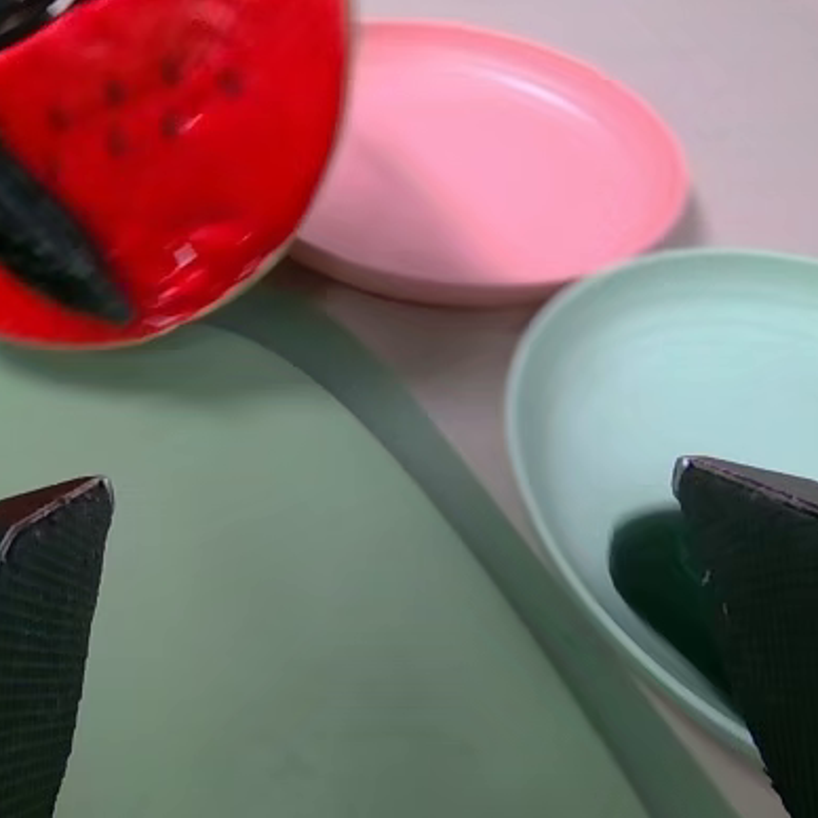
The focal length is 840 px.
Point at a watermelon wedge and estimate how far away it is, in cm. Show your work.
Location: (173, 108)
Opposite edges: (50, 25), (190, 317)
Apparent size = √((190 - 50)² + (317 - 25)²) = 324 px
Actual size ≈ 7.7 cm
Depth = focal length × actual size / apparent size = 840 × 7.7 / 324 = 20.0 cm
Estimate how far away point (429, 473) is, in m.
0.230
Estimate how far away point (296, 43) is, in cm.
19.6
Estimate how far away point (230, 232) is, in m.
0.215
